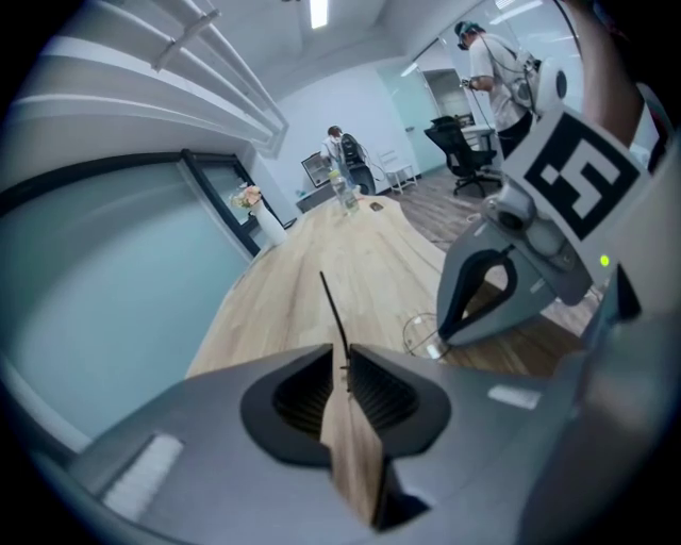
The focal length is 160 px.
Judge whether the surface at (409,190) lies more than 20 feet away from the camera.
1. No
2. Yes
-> 1
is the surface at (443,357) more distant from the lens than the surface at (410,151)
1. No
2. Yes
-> 1
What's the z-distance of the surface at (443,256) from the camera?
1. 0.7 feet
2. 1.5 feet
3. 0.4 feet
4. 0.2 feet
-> 1
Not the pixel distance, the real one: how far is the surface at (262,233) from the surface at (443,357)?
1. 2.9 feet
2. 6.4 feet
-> 2
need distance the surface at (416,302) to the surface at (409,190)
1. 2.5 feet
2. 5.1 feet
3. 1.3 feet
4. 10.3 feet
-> 4
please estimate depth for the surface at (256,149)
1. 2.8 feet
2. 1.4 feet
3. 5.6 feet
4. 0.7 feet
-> 3
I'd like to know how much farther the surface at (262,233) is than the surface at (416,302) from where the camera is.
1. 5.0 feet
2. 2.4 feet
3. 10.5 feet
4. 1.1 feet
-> 1
